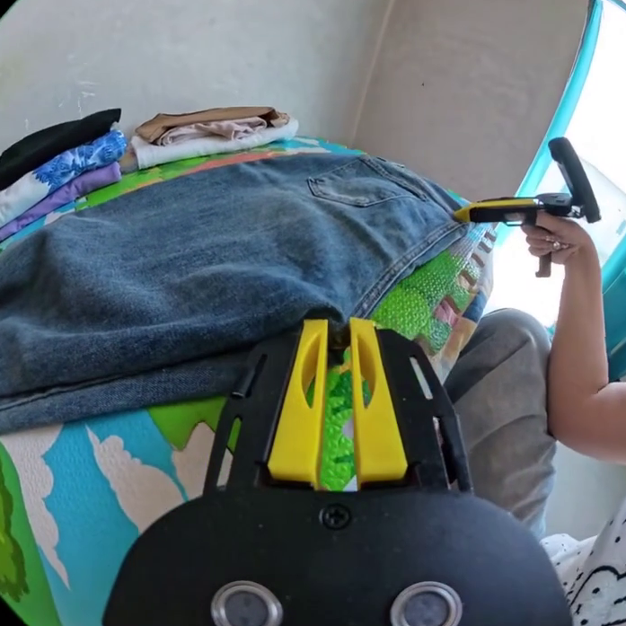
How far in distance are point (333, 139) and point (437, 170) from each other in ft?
2.315

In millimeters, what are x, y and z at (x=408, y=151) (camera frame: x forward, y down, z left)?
(1395, -1078, -603)

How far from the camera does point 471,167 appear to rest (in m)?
1.154

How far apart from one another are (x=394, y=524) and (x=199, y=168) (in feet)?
2.342

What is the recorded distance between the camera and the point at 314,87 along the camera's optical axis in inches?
42.52

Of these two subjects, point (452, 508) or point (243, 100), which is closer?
point (452, 508)

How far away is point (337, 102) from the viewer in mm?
1245

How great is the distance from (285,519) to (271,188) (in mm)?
438

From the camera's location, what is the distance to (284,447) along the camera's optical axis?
67 millimetres

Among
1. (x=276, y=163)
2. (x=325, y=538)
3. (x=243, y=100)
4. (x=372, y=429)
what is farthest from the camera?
(x=243, y=100)

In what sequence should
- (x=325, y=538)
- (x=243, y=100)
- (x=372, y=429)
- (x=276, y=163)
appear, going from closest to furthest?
(x=325, y=538) < (x=372, y=429) < (x=276, y=163) < (x=243, y=100)

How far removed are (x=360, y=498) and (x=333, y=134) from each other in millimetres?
1816

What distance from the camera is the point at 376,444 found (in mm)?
65

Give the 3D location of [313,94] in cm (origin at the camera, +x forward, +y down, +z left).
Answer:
(111.1, -122.1, 3.2)

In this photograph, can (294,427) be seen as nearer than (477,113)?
Yes

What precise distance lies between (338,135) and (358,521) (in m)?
1.856

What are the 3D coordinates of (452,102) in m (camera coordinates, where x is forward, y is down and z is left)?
(1.040, -1.267, -0.786)

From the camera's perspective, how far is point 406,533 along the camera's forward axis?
0.039m

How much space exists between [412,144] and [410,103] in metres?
0.285

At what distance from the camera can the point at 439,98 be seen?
1078 mm

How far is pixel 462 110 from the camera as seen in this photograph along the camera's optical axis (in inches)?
40.35

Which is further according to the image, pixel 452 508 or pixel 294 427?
pixel 294 427

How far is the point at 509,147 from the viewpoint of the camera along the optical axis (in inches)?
36.85
